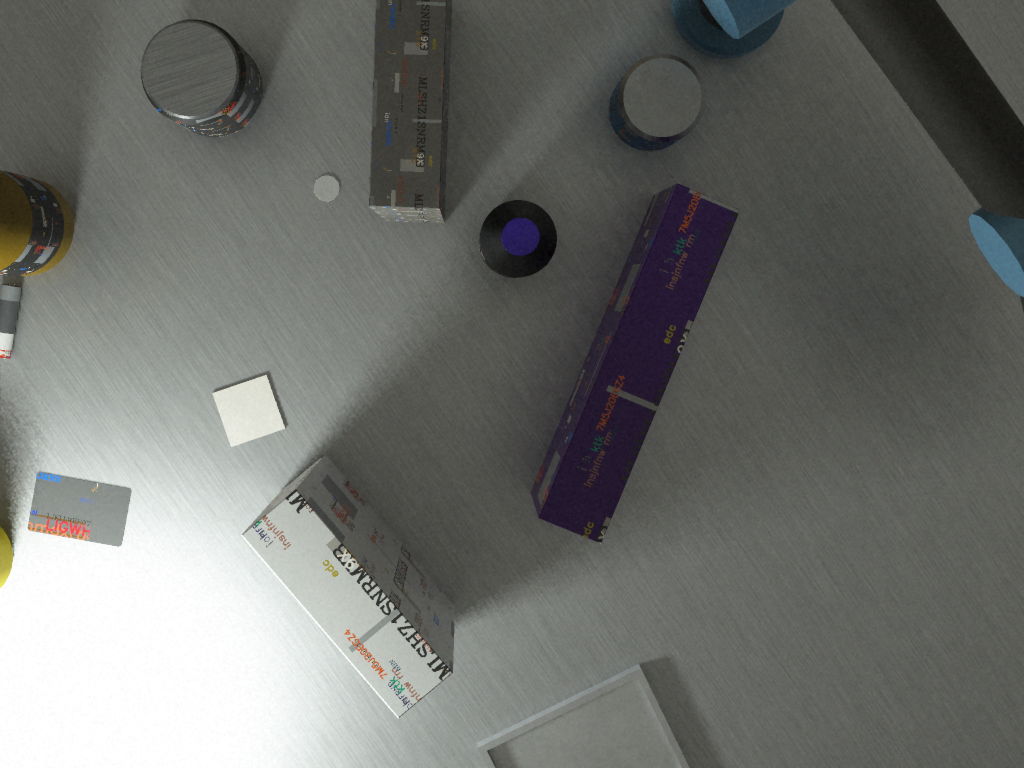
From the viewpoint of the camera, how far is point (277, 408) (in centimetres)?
162.8

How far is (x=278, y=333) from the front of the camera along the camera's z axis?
1628 mm

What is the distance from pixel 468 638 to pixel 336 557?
0.32 metres

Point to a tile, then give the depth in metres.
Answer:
[248, 410], 1.628 metres

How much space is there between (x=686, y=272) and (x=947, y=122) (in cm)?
26.0

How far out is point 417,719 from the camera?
165.1 centimetres

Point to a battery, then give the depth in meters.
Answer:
(8, 317), 1.604 meters

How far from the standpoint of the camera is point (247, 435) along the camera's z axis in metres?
1.63

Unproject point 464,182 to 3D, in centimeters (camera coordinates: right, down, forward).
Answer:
(-4.3, -18.1, 162.5)

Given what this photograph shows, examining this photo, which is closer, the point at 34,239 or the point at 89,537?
the point at 34,239

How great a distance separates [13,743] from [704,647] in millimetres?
635

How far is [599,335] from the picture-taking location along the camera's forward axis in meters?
1.59

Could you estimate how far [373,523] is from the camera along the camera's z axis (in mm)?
1579

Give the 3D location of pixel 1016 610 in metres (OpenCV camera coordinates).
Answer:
(0.463, 0.208, 1.659)

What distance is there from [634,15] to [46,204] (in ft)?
1.78

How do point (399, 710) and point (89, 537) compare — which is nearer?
point (399, 710)

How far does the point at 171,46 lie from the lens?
4.811 feet

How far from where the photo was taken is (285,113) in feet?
5.31

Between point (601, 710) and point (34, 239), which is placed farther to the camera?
point (601, 710)
